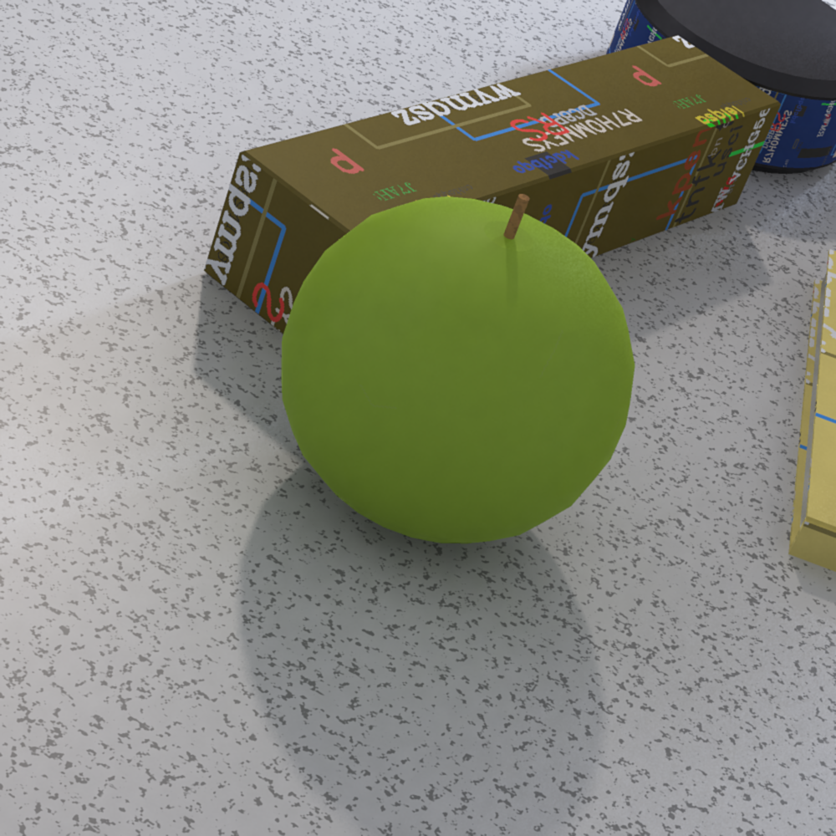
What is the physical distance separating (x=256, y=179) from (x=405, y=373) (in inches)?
4.19

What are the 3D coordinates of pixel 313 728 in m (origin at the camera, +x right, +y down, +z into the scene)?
(-0.021, 0.063, 0.476)

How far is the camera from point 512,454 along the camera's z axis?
498 mm

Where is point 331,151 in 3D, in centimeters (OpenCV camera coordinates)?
(-2.2, -6.7, 59.3)

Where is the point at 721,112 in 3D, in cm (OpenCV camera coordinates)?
(8.8, -8.9, 68.4)

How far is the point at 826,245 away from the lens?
0.72 m

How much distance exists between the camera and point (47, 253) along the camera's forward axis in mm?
586

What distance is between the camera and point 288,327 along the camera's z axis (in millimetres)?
524

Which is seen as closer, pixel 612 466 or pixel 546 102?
pixel 612 466

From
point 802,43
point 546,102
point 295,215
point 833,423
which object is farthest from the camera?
point 802,43

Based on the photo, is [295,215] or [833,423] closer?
[295,215]

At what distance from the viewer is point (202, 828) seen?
445 millimetres

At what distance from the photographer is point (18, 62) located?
65.9cm

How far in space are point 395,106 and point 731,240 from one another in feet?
0.36

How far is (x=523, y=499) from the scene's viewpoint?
507 mm

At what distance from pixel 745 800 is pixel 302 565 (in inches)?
4.27

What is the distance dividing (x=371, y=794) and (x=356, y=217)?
16.2 centimetres

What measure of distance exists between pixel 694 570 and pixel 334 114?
0.665ft

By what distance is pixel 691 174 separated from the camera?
68.5 centimetres

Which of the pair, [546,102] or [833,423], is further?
[546,102]

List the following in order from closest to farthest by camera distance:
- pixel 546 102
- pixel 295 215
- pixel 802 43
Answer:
1. pixel 295 215
2. pixel 546 102
3. pixel 802 43

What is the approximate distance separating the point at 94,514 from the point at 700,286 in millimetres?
233

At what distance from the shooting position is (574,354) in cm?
50.0
